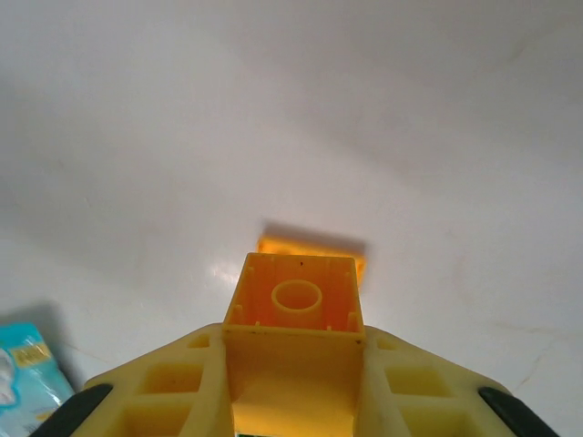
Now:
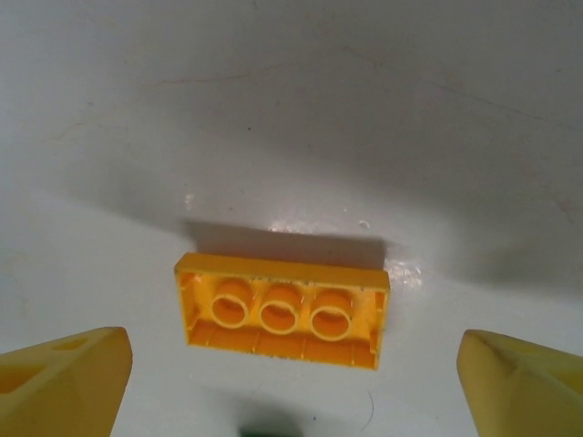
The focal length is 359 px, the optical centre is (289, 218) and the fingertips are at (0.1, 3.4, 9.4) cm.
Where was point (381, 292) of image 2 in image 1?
[361, 264]
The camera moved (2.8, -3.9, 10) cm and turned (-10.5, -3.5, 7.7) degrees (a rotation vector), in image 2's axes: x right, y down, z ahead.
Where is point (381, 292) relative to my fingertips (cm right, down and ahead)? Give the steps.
Match in image 1: (361, 264)
Lens distortion: small
Corrected for the turn = (361, 264) rotated by (10.5, 3.5, -7.7) degrees = (385, 187)
Disparity in y = 187 - 292 = -105 px
Pixels from centre = 187 - 218 = -31 px
Depth = (focal length * move down - pixels from centre * move ahead) / disparity = (359 * (-3.9) - (-31) * 10) / (-105) = (-1400.1 - (-310)) / (-105) = -1090.1 / (-105) = 10.4 cm
Right of the camera = (x - centre x) * depth / focal length = (381 - 289) * 10.4 / 359 = 2.7 cm
Down from the camera = (y - centre y) * depth / focal length = (292 - 218) * 10.4 / 359 = 2.1 cm
From the fingertips = (right, down, depth) - fingertips = (2.7, 2.1, 10.4) - (0.1, 3.4, 9.4) = (2.6, -1.3, 1.0) cm
Would closing now pinch that exact spot? maybe
